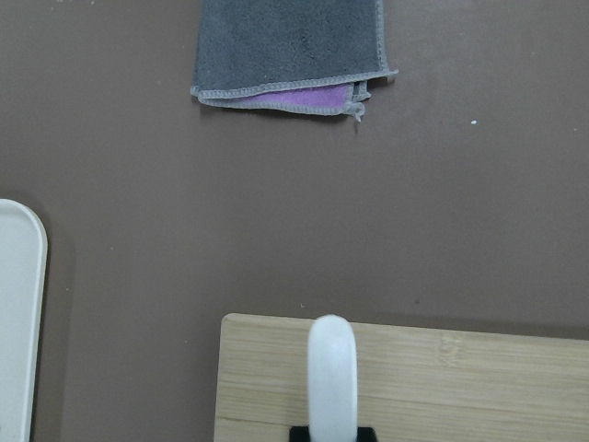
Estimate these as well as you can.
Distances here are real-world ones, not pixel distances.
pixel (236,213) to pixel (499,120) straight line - 0.185 meters
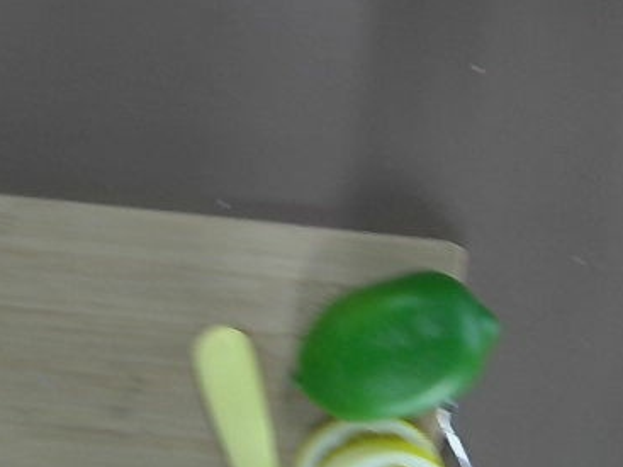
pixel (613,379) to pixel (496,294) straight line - 0.061 meters
